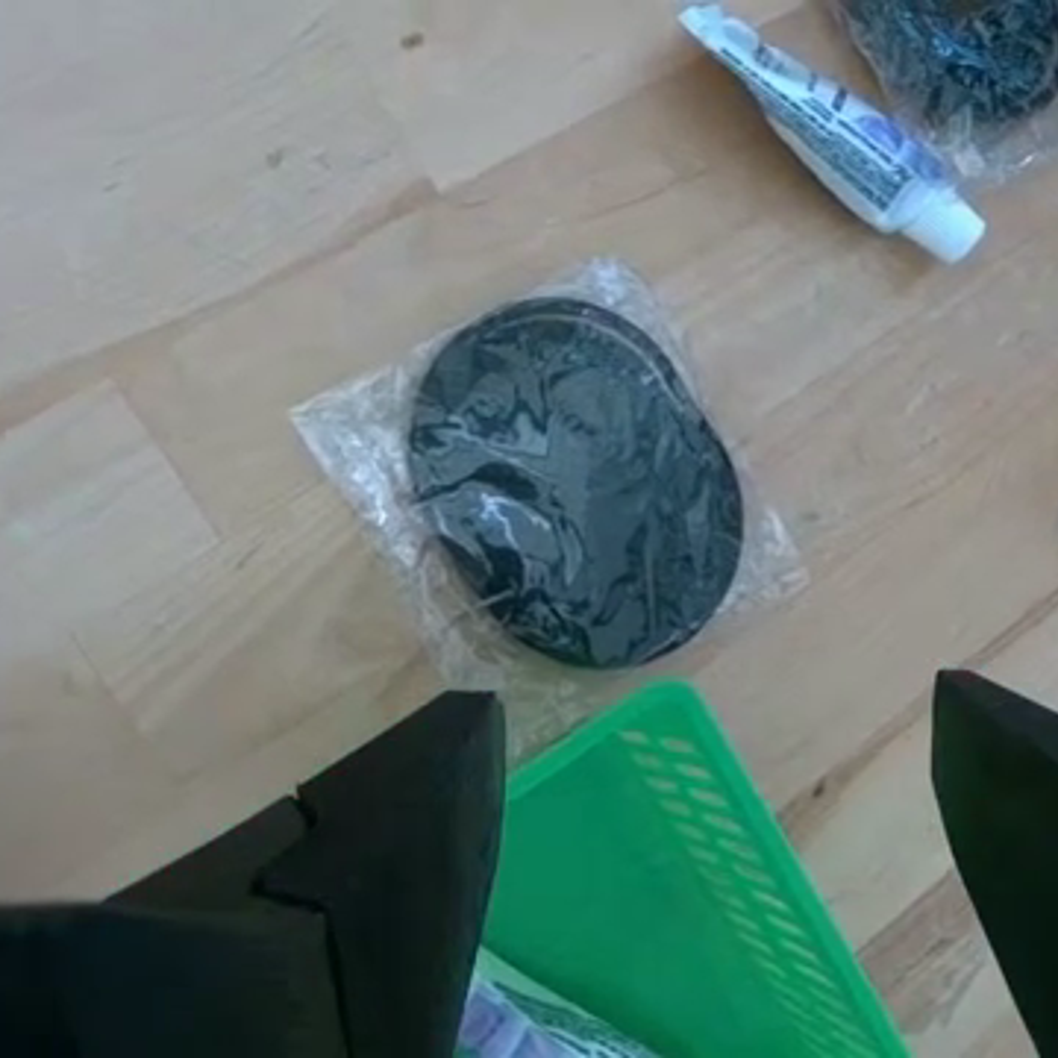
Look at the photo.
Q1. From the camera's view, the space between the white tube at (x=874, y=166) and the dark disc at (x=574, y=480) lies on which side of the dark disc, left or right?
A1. right

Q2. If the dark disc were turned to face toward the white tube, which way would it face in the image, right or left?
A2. right

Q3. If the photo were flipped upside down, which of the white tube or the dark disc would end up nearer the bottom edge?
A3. the white tube

